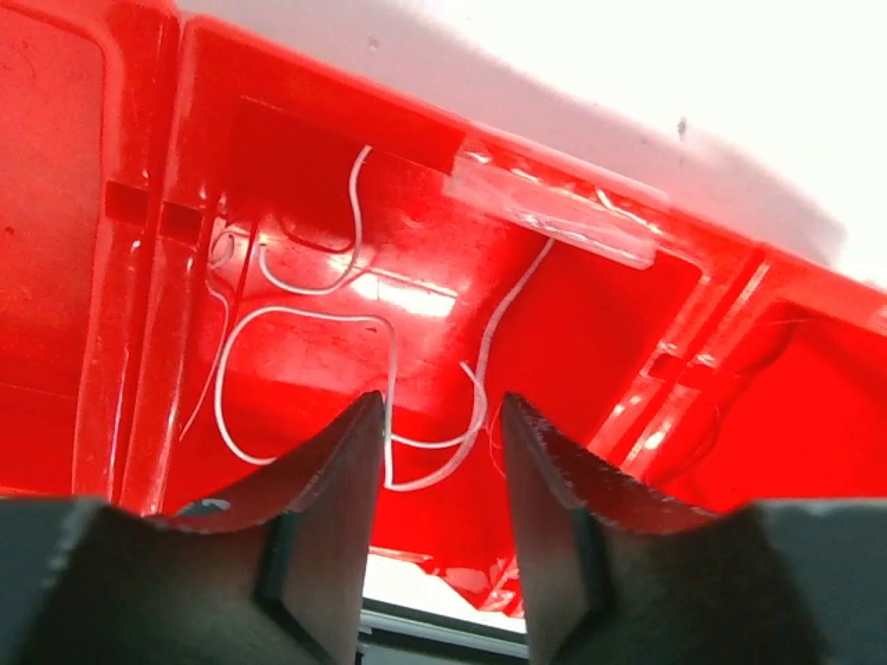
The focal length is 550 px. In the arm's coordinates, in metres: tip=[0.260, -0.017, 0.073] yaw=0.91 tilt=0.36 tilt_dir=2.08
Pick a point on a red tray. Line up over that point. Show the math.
Red tray: pixel (715, 363)
Spot straight below the gripper: (417, 299)
Offset right in the picture: about 0.067 m
Offset up in the picture: about 0.017 m, after correcting for the viewing angle (in raw pixels, the point is below the landing spot)
Picture right, in the arm's axes = (cos(yaw), sin(yaw)) = (cos(0.91), sin(0.91)) = (0.614, 0.790)
Picture up, in the arm's axes = (-sin(yaw), cos(yaw)) = (-0.790, 0.614)
Move = offset right * picture right + offset up * picture up = 0.067 * (0.614, 0.790) + 0.017 * (-0.790, 0.614) = (0.028, 0.063) m
Target = tip + move = (0.260, -0.017) + (0.028, 0.063) = (0.288, 0.046) m
Length of the move = sqrt(0.028^2 + 0.063^2) = 0.069 m
Lined up before the move (within 0.02 m)? 0.069 >= 0.02, so no
